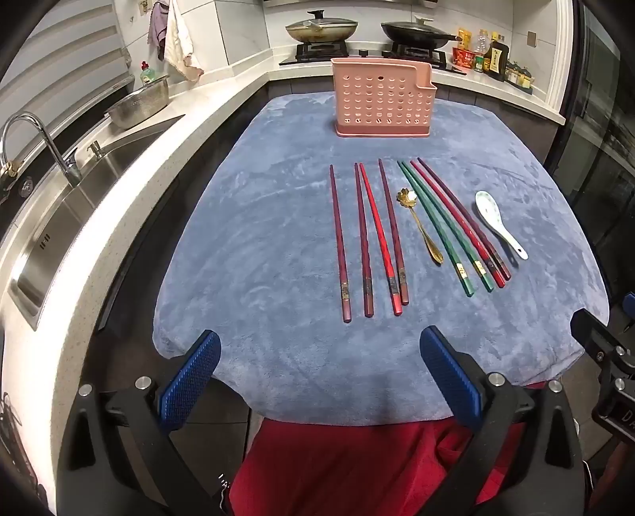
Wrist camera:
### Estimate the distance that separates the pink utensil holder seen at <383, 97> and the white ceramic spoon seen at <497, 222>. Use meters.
0.271 meters

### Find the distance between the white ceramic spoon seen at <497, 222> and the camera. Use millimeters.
262 millimeters

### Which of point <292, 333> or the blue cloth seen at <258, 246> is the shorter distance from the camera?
point <292, 333>

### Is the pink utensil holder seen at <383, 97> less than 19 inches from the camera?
yes

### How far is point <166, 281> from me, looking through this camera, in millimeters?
272 millimeters

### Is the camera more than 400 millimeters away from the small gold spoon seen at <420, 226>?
no

